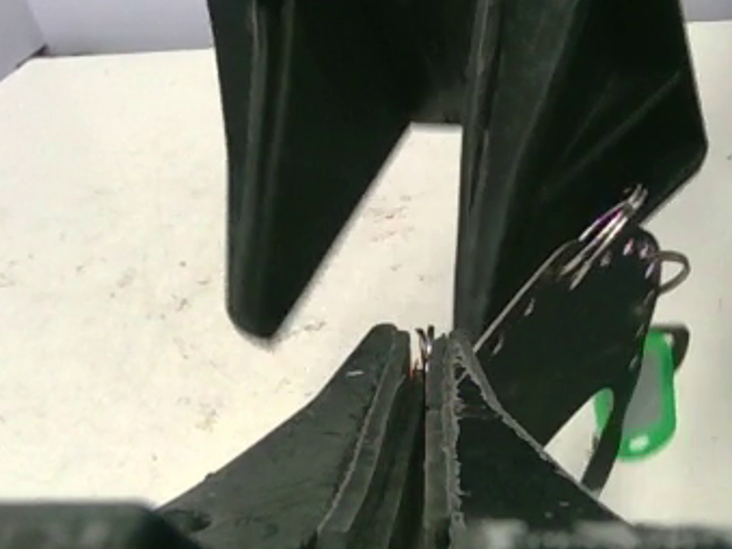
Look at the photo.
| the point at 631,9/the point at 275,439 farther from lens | The point at 631,9 |
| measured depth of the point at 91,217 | 26.3 inches |
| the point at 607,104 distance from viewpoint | 7.1 inches |
